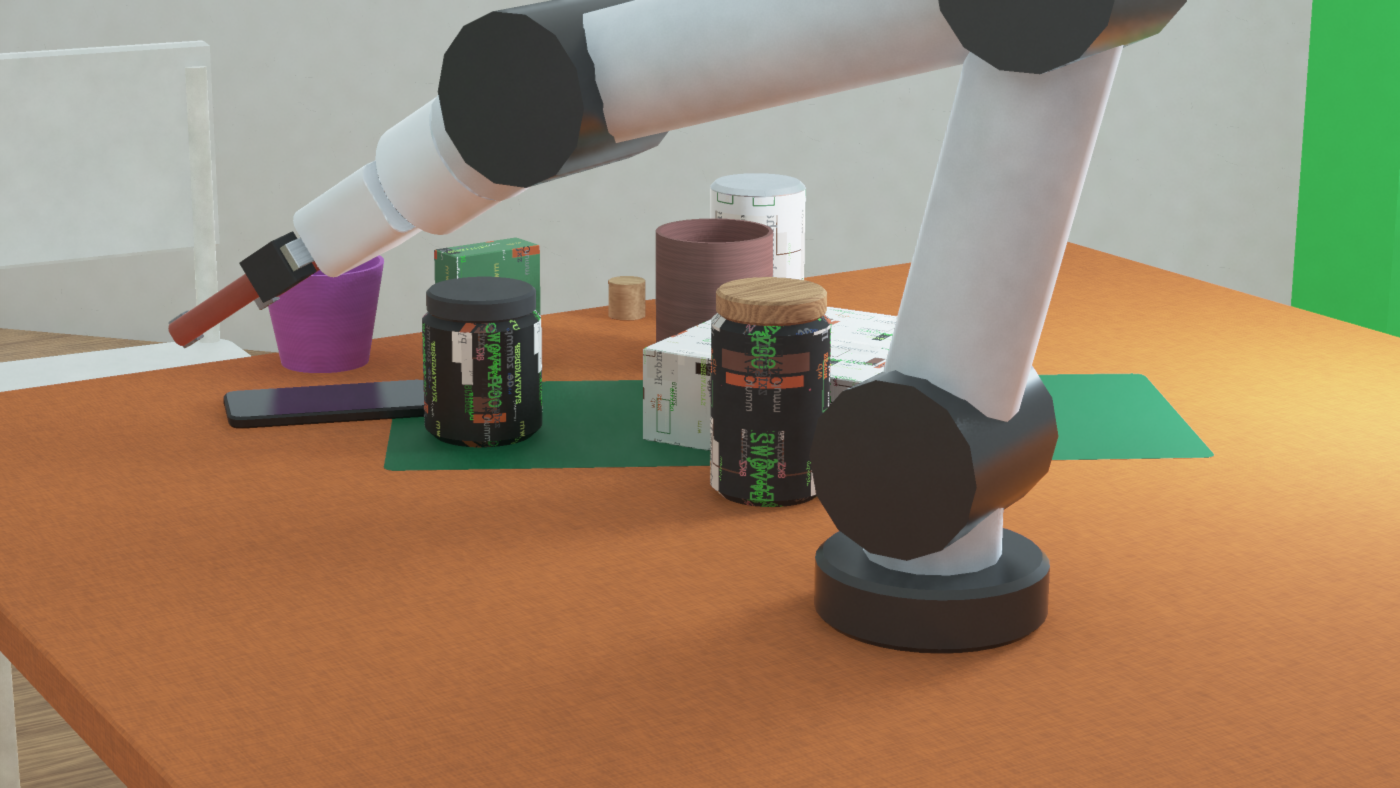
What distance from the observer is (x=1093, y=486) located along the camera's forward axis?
158.1 cm

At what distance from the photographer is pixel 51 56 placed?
310.9cm

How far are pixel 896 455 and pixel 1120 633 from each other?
6.37 inches

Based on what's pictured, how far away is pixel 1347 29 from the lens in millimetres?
2873

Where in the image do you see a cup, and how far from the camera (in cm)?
(328, 320), 181.1 cm

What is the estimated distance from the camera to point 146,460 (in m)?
1.625

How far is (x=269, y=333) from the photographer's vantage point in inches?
197.02

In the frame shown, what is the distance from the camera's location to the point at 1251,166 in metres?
4.353

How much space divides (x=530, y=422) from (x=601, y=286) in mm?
3115

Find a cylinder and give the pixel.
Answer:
(626, 298)

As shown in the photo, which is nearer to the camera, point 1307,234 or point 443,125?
point 443,125

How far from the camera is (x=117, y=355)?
3.224 m

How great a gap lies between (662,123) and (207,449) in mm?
458

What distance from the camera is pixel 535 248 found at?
181.5cm

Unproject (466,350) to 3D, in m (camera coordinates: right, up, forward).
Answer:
(-0.151, 0.028, 1.631)

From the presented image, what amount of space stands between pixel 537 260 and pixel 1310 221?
4.669 ft

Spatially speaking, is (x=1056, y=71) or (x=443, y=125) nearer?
(x=1056, y=71)

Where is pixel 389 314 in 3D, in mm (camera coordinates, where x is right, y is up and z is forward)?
(-606, 155, 4915)

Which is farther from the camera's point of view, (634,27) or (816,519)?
(816,519)
